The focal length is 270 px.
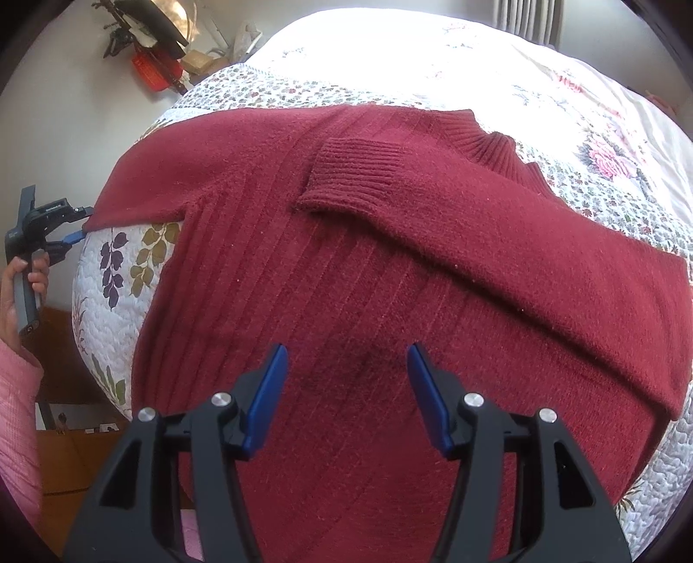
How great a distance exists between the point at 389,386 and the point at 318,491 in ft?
0.27

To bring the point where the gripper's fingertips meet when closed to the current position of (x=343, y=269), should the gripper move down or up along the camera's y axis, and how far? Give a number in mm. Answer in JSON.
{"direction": "up", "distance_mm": 46}

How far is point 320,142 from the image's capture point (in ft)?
0.67

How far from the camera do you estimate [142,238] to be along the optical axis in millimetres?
226

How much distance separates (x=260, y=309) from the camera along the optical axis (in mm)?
173

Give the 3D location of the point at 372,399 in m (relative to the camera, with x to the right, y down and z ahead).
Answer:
(0.013, 0.059, 0.129)

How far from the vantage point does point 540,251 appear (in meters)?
0.13

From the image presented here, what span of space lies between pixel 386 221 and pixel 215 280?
13.6 centimetres

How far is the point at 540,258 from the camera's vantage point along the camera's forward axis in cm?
13.0

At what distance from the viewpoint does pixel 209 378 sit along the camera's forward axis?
0.567 feet

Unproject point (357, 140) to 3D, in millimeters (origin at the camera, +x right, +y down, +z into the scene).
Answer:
(7, -115, 189)

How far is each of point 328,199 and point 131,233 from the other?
0.24 m

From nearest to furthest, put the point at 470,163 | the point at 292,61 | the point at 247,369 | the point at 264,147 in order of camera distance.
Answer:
the point at 247,369, the point at 470,163, the point at 264,147, the point at 292,61

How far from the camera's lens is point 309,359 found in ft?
0.49

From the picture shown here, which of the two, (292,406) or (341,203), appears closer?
(292,406)

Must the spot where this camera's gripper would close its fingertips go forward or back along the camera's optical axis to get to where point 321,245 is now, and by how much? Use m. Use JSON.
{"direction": "forward", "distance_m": 0.044}

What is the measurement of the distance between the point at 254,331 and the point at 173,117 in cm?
40.7

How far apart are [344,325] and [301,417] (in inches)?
2.37

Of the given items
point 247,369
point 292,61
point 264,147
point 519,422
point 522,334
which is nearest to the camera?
point 519,422

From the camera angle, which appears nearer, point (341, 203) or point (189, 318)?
point (341, 203)

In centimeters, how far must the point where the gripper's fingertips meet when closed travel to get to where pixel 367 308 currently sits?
3.1

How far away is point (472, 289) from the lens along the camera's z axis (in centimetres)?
13.4

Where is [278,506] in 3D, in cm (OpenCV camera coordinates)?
(-4.7, 15.0, 12.9)

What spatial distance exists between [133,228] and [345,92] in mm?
350

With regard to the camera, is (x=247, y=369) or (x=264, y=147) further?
(x=264, y=147)

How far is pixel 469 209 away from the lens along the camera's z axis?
15.0 cm

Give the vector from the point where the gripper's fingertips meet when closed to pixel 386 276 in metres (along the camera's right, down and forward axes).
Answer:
(0.021, -0.041, 0.020)
